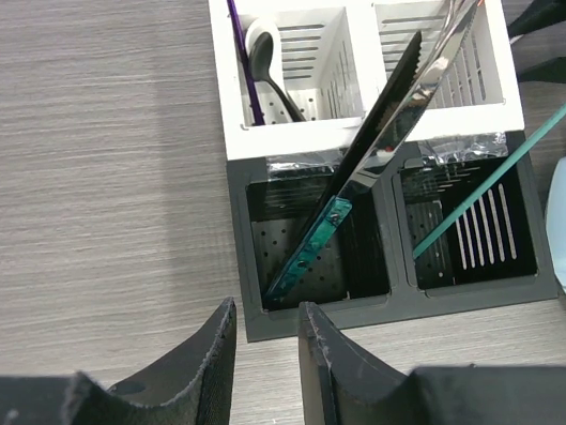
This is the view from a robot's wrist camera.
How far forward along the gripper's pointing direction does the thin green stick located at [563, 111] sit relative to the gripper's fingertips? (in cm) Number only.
13.1
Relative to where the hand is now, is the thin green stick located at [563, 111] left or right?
right
